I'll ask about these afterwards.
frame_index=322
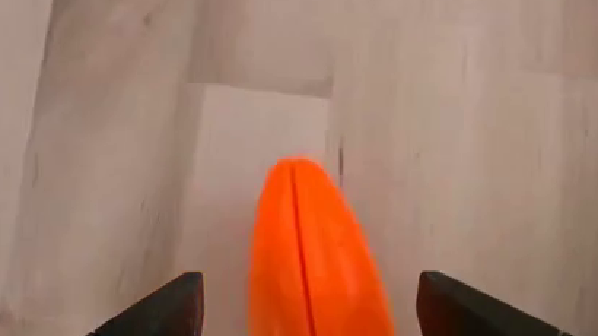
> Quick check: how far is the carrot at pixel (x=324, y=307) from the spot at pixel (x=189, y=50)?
3.5 in.
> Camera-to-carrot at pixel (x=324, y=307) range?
4.5 in.
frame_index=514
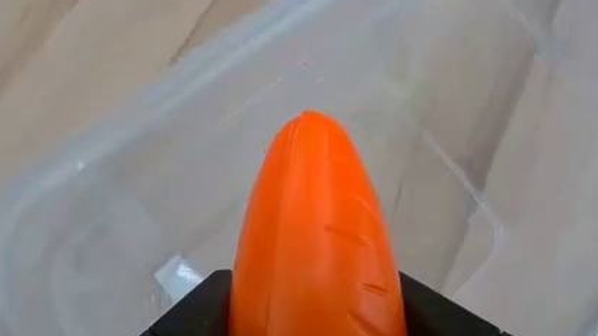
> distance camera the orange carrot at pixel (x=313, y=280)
3.3 in.
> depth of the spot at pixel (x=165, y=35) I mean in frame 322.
6.0 in.
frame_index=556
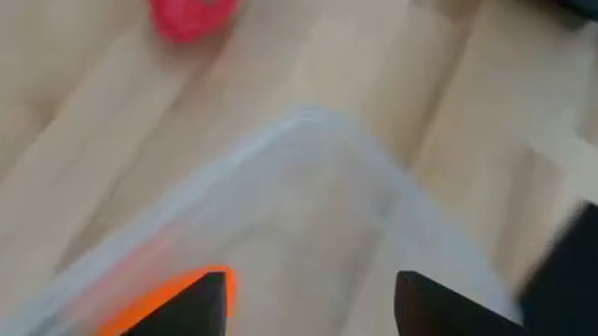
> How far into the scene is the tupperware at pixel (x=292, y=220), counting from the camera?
10.0 in.
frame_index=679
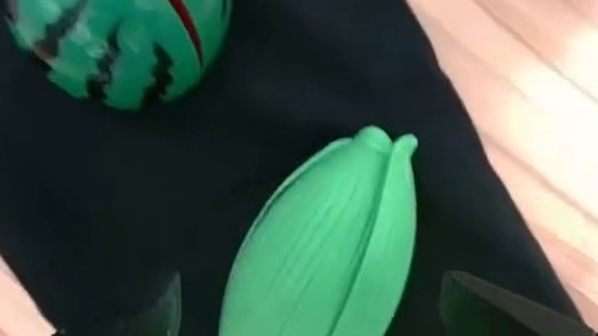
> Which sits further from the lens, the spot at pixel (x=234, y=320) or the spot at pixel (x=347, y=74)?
The spot at pixel (x=347, y=74).
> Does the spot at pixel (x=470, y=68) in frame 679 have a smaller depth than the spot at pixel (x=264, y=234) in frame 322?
No.
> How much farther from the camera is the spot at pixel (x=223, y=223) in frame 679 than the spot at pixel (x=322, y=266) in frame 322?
1.7 in.
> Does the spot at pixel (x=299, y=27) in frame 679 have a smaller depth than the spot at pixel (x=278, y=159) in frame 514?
No.
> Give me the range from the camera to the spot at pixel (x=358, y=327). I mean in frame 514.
3.2 in.
